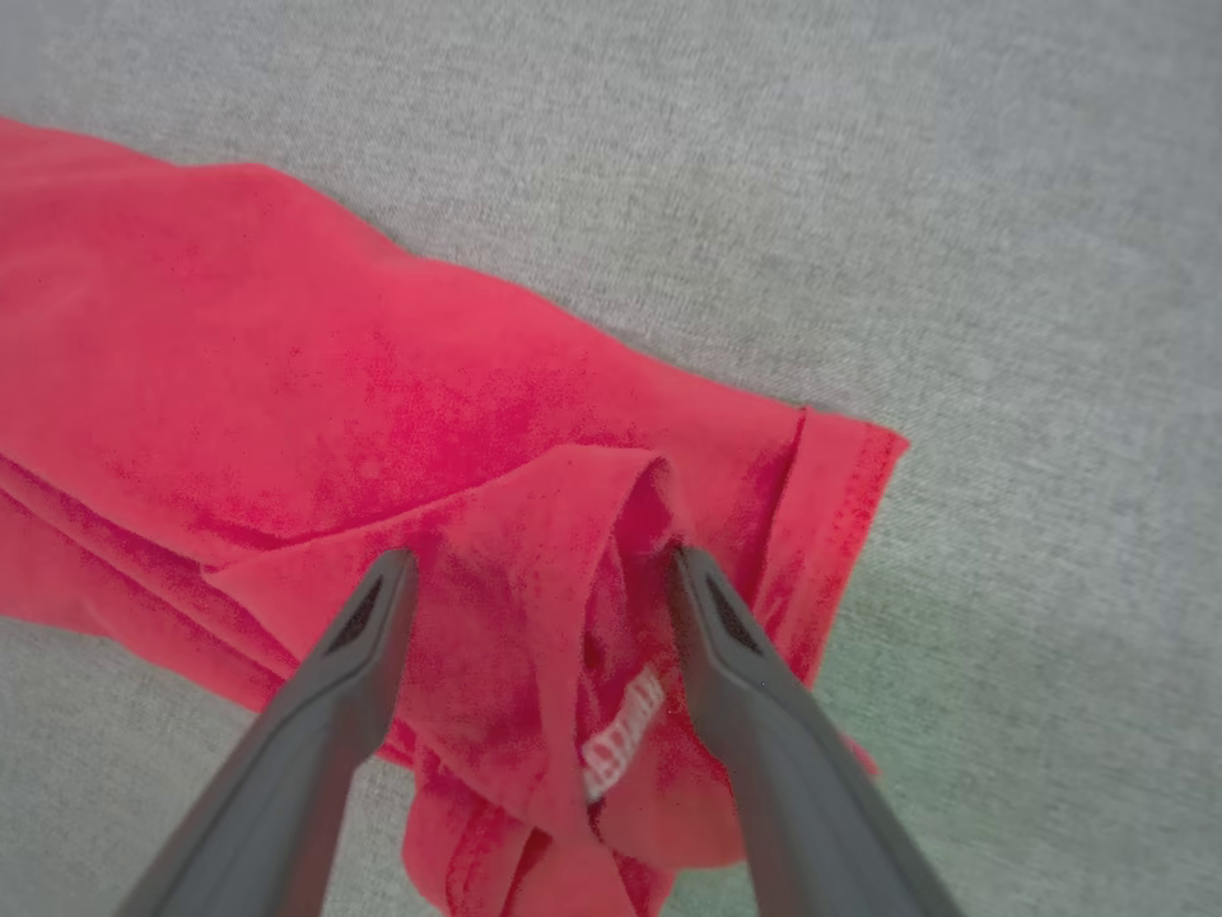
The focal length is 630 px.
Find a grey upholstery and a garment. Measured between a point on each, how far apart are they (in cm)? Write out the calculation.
Grey upholstery: pixel (960, 218), depth ≈ 13.7 cm
Garment: pixel (111, 392), depth ≈ 14.8 cm
Gap in the image plane ≈ 19.8 cm
Depth gap = 14.8 - 13.7 = 1.1 cm
Total distance = √(gap in the image plane² + depth gap²) = √(19.8² + 1.1²) = 19.8 cm
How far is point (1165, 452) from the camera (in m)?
0.123
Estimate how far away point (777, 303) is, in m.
0.139
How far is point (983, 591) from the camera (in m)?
0.124
